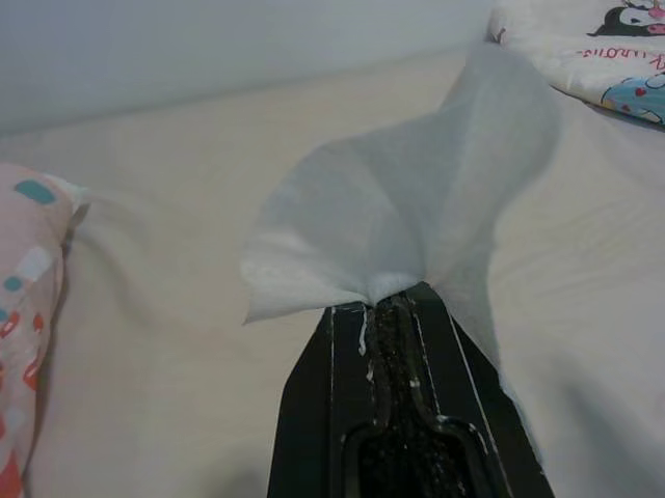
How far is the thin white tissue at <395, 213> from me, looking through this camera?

10.3 centimeters.

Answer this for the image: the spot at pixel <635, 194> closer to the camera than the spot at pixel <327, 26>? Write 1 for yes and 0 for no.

1

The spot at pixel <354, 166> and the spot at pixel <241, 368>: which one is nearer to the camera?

The spot at pixel <354, 166>.

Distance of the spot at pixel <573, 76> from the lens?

73.5 centimeters.

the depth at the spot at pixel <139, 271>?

50.7 centimeters.

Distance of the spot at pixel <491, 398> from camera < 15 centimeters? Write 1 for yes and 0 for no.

1

